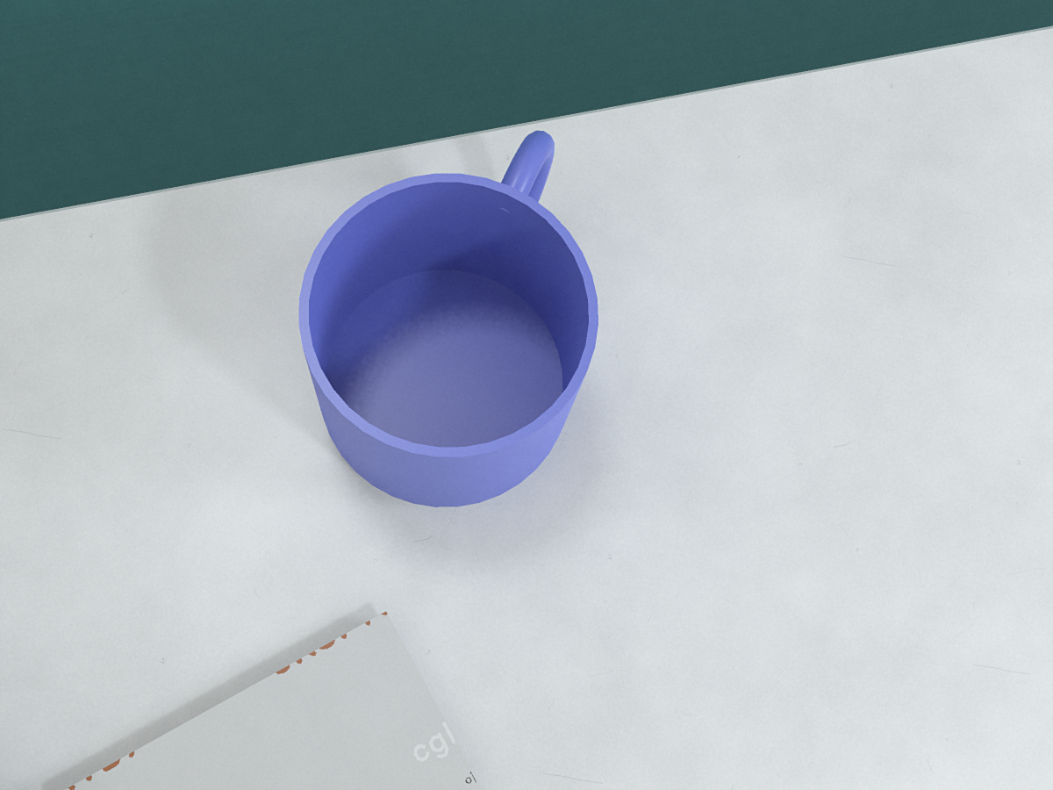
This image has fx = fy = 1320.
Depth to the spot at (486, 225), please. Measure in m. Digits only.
0.442
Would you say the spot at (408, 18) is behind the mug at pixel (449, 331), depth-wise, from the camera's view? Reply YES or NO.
YES
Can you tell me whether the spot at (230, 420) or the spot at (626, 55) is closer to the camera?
spot at (230, 420)
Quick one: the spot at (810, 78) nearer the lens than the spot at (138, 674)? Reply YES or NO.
NO
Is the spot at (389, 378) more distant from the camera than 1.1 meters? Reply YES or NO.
NO
